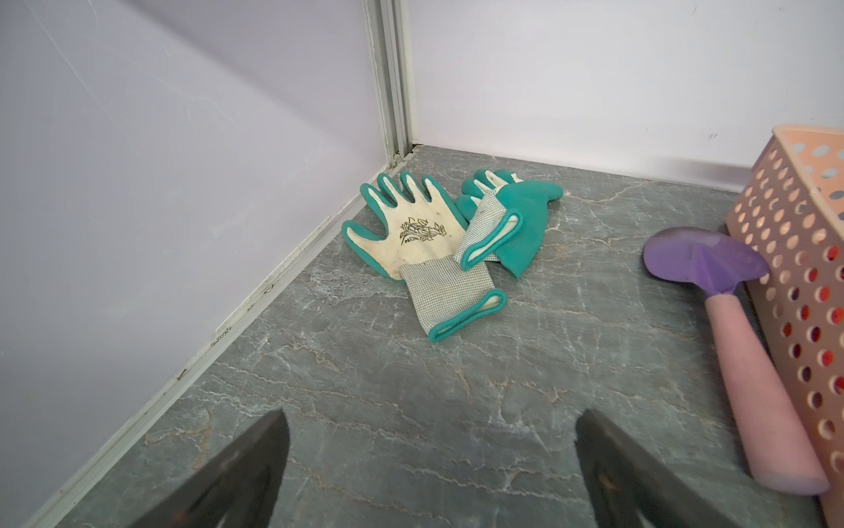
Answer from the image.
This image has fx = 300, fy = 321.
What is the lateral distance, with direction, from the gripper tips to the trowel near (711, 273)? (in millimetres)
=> Approximately 208 mm right.
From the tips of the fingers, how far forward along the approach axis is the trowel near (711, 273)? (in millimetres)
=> Looks like 125 mm.
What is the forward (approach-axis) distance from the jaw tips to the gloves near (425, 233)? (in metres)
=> Looks like 0.205 m.
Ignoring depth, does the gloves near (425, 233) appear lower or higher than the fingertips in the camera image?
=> In the camera image, the gloves near (425, 233) appears higher than the fingertips.
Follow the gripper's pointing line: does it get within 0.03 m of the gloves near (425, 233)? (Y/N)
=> Y
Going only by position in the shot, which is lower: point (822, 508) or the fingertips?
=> In the shot, point (822, 508) appears lower than the fingertips.
